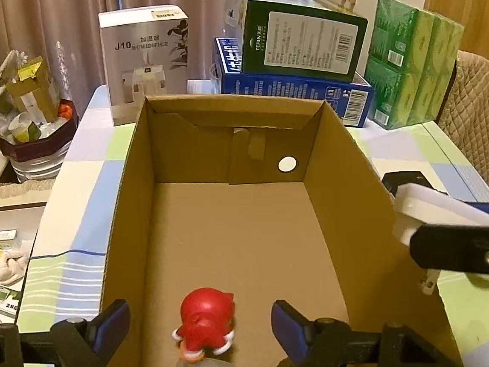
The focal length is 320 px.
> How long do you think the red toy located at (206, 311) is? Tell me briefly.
Roughly 5.9 cm.
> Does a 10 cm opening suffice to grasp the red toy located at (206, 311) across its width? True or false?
true
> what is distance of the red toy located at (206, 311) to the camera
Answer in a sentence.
That's 24.7 cm.
